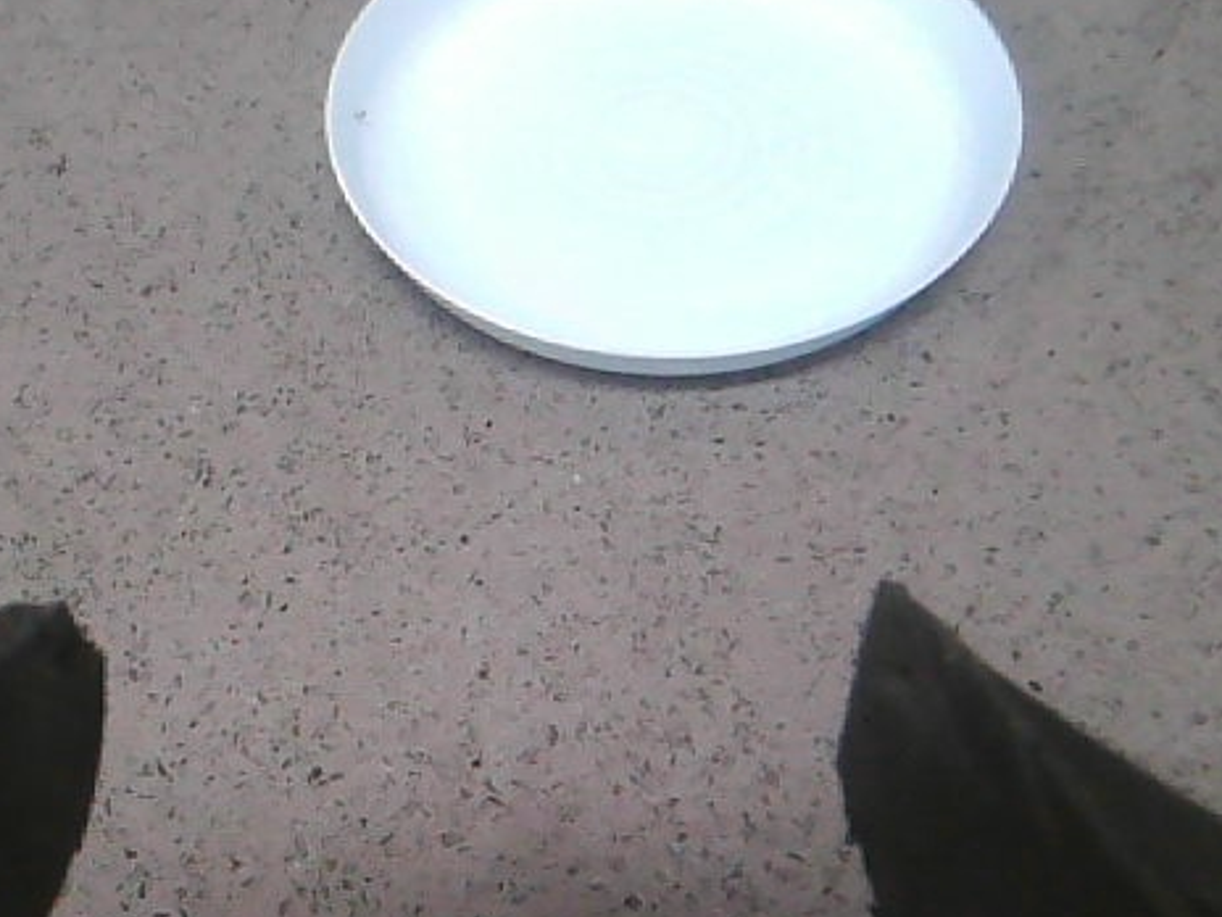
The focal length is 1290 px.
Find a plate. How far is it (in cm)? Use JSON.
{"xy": [675, 117], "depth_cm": 37.3}
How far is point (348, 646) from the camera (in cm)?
28.2
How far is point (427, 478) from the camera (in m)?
0.307
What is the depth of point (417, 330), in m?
0.333
